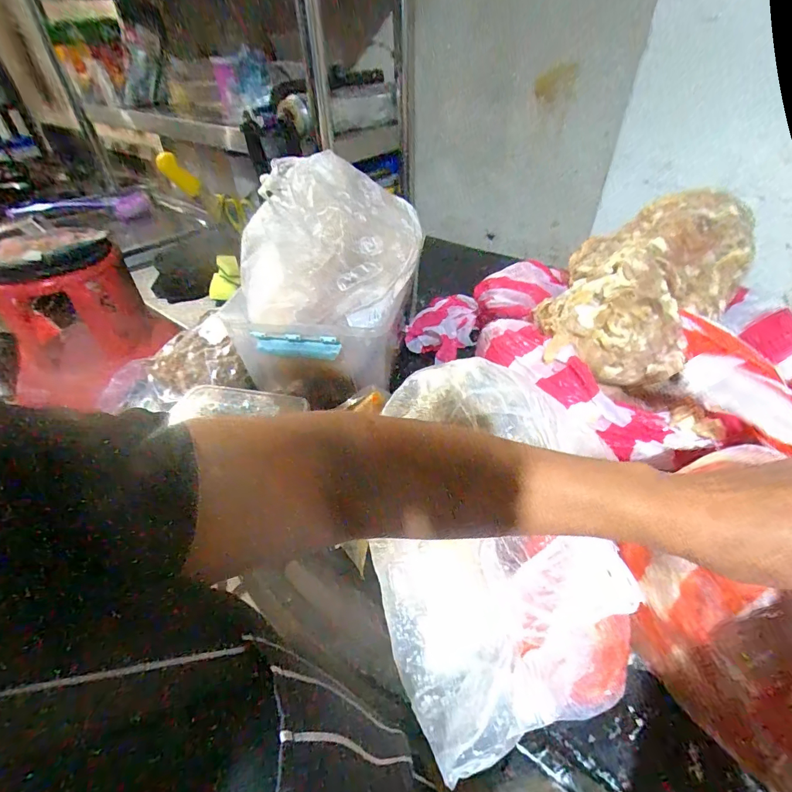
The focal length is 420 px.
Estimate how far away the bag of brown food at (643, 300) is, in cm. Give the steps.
Endpoints: (728, 193), (600, 383)
True span ≈ 24.8 cm
Apparent span = √((728 − 600)² + (383 − 193)²) = 229 px
Distance from the camera = focal length × true span / apparent span = 420 × 24.8 / 229 = 45.5 cm
